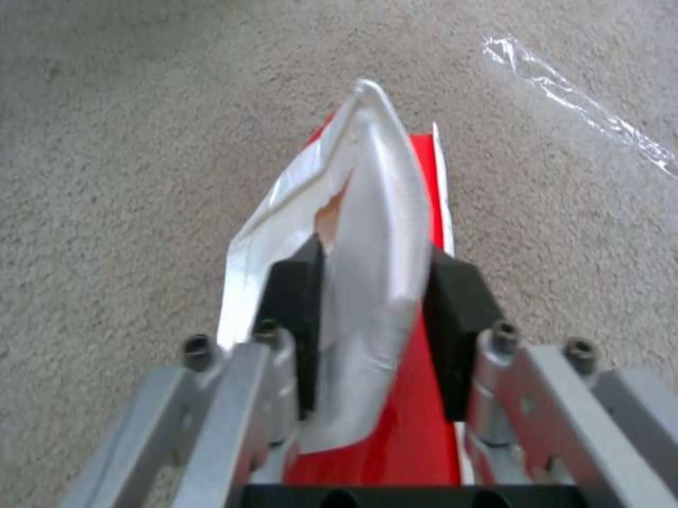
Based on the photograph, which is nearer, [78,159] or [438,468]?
[438,468]

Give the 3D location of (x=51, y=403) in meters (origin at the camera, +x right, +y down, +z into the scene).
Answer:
(-0.115, 0.044, 0.136)

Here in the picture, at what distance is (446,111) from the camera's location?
210 millimetres

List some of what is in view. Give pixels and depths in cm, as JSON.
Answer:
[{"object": "wrapper", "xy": [375, 197], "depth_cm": 11.3}]

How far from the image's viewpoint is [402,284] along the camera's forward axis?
0.343 ft

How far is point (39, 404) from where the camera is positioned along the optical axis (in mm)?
136

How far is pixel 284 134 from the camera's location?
195 mm

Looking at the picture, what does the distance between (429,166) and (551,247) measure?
70 mm

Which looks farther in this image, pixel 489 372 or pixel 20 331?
pixel 20 331

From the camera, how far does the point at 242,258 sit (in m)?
0.157

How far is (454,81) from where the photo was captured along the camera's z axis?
220 millimetres

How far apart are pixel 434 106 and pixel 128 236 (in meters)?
0.178

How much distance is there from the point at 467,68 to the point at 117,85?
221 mm

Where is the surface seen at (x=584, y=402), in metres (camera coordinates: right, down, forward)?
(0.045, 0.020, 0.063)

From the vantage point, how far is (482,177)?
19.1 cm

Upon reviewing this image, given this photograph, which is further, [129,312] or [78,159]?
[78,159]

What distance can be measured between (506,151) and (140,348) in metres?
0.204

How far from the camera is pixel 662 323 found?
0.163 meters
